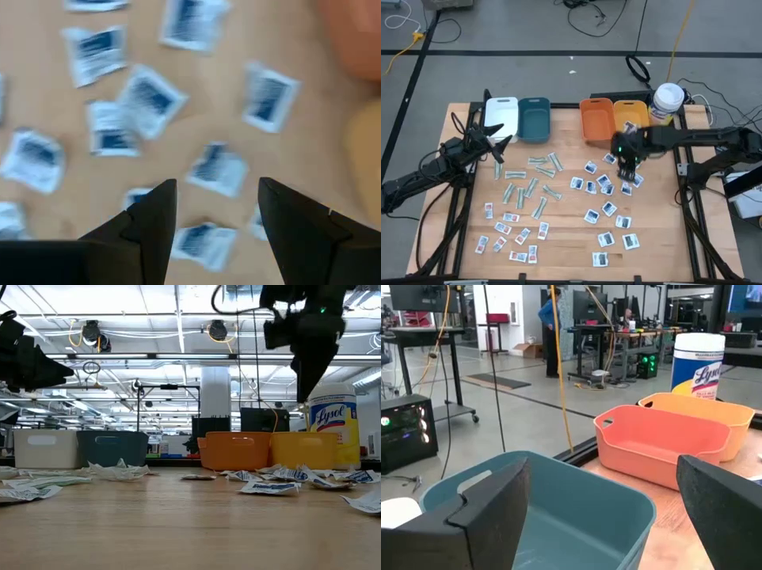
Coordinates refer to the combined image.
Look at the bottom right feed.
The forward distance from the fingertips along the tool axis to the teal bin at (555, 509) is 19.1 centimetres.
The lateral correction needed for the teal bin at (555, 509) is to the left.
